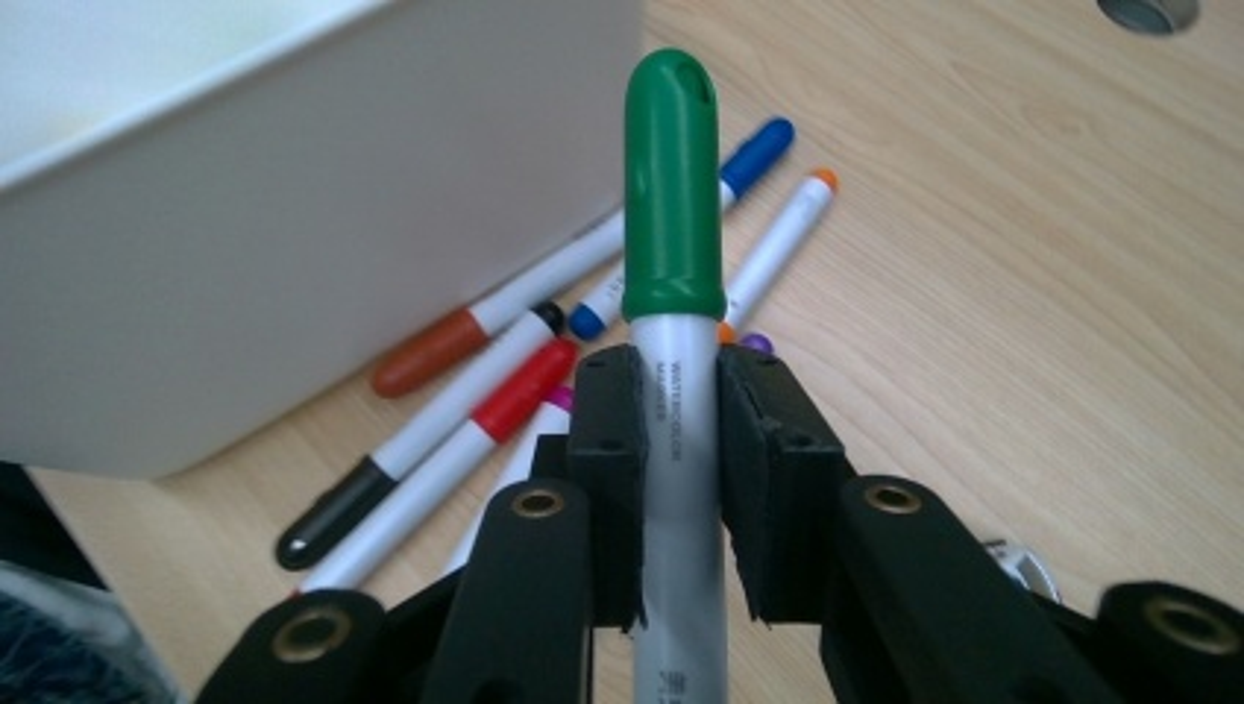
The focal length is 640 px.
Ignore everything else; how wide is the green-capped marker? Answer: 0.017 m
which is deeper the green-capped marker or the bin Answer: the bin
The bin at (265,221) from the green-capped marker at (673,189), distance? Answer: 0.107 m
